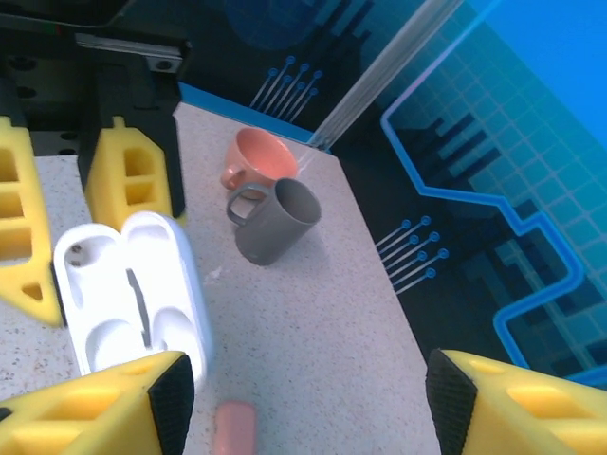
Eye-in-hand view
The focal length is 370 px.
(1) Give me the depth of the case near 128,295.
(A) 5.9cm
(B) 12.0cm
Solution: (B) 12.0cm
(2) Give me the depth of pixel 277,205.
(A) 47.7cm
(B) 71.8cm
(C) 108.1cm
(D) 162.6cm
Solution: (A) 47.7cm
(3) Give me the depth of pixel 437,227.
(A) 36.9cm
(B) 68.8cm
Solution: (B) 68.8cm
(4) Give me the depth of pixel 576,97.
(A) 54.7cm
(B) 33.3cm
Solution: (A) 54.7cm
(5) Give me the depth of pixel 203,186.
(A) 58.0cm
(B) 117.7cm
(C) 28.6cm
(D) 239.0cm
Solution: (A) 58.0cm
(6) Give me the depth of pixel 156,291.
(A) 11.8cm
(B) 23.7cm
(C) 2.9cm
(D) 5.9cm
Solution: (A) 11.8cm
